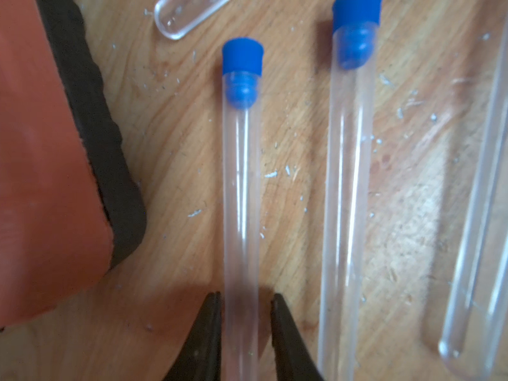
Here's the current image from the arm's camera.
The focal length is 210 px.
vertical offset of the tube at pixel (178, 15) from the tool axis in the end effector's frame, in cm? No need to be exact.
up: 11 centimeters

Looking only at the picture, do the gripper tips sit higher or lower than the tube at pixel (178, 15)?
lower

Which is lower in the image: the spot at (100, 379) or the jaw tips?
the spot at (100, 379)

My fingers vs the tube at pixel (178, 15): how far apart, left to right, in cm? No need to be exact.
left: 3 centimeters

